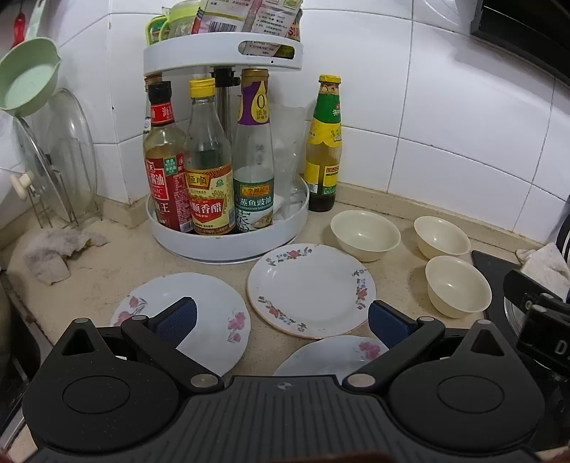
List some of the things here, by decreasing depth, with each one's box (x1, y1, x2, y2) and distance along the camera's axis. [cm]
1. cream bowl: [330, 210, 401, 262], 45.2 cm
2. glass sauce bottle: [304, 75, 342, 212], 45.2 cm
3. cream bowl: [414, 216, 471, 259], 45.0 cm
4. cream bowl: [425, 256, 492, 318], 35.6 cm
5. white floral plate: [247, 244, 376, 339], 35.5 cm
6. glass sauce bottle: [233, 69, 274, 232], 35.1 cm
7. glass sauce bottle: [143, 73, 162, 135], 31.0 cm
8. glass sauce bottle: [184, 78, 235, 235], 30.8 cm
9. glass sauce bottle: [143, 81, 193, 233], 30.6 cm
10. white floral plate: [110, 273, 250, 376], 28.2 cm
11. white floral plate: [274, 335, 388, 383], 26.3 cm
12. seasoning packet: [243, 0, 302, 57], 23.6 cm

